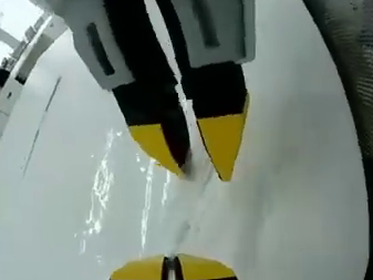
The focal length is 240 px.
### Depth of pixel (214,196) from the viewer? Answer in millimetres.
183

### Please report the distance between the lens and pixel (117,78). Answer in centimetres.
11.0

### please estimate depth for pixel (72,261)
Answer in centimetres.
23.7

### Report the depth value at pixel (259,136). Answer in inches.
7.3

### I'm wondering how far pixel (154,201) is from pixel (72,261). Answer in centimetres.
14.5

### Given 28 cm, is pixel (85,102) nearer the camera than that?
No

